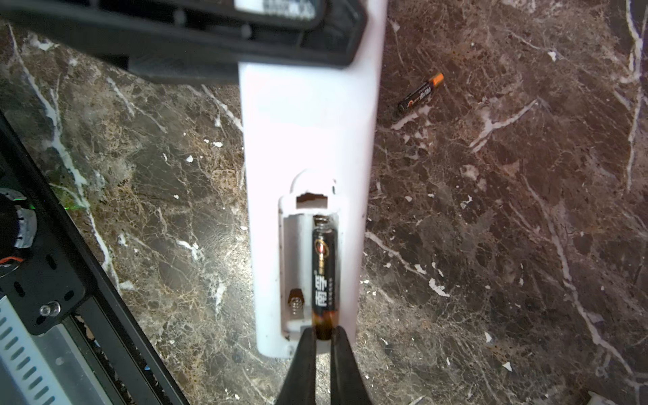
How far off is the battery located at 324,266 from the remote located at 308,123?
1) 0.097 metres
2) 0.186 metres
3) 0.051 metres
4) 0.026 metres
3
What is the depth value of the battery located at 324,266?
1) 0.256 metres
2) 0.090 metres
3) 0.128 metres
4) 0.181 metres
2
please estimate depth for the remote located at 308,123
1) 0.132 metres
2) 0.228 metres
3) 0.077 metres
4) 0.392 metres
3
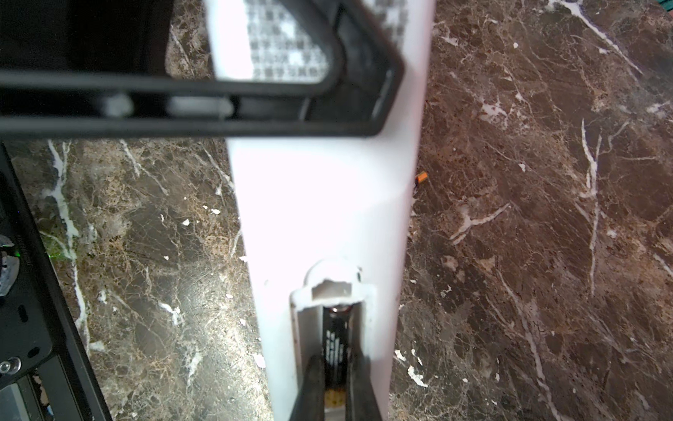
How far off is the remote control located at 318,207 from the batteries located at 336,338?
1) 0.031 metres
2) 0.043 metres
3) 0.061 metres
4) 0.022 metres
2
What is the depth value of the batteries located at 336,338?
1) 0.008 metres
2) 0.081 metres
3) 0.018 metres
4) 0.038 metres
2
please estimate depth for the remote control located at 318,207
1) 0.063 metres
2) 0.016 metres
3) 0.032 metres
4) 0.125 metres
1
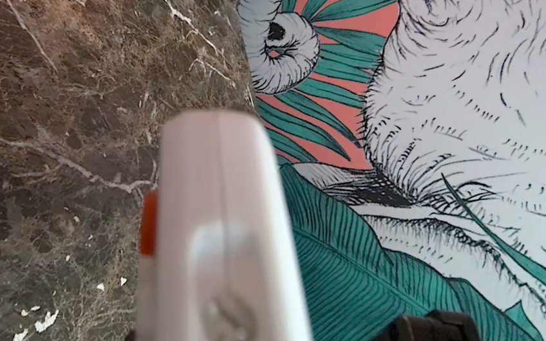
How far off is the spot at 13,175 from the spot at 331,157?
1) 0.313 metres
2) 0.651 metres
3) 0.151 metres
2
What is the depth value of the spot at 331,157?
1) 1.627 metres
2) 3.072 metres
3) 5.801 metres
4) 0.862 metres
4
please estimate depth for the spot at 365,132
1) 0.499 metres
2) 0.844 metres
2
